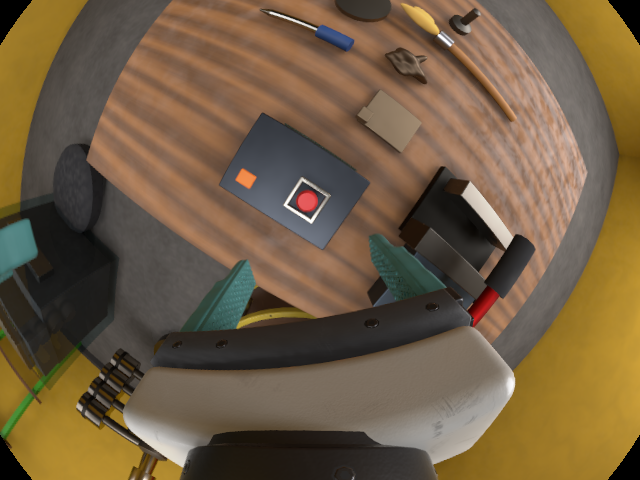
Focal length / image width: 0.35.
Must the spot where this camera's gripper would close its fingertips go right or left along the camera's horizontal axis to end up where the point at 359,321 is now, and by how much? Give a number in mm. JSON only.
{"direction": "right", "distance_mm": 21}

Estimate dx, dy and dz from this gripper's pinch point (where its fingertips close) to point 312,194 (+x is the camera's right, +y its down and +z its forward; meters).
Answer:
(-0.001, -0.075, 0.099)

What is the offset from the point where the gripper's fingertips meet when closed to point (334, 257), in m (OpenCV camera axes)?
(0.033, 0.013, 0.206)

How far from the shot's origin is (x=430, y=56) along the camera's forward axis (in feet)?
0.923

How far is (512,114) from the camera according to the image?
11.54 inches

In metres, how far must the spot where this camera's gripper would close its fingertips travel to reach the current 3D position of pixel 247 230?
0.221

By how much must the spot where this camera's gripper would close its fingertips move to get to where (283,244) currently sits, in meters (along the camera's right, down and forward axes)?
(-0.054, -0.010, 0.195)

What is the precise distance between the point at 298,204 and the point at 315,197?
0.077ft

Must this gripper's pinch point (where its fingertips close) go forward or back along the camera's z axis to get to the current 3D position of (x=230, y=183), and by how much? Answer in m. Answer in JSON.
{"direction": "forward", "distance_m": 0.108}

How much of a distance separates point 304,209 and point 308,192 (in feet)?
0.074

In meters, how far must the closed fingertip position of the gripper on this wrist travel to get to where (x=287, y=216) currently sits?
0.140

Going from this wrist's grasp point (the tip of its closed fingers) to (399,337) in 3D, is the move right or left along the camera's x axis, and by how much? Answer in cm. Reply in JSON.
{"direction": "right", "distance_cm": 3.0}

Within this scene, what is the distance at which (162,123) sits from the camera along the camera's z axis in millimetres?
301

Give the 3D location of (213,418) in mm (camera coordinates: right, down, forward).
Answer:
(-25, 42, 37)

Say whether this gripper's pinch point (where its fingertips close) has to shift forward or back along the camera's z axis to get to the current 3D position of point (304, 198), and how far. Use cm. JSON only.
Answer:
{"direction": "forward", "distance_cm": 9.9}

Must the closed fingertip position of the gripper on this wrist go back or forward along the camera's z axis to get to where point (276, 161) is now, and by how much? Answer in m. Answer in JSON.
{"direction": "forward", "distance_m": 0.102}

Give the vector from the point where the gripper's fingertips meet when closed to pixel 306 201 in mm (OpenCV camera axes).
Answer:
(-9, -66, 100)

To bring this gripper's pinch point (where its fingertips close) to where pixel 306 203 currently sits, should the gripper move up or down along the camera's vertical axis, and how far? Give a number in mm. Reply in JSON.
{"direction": "up", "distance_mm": 64}

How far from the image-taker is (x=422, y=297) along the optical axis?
7.1 centimetres

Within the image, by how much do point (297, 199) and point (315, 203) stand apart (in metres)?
0.024
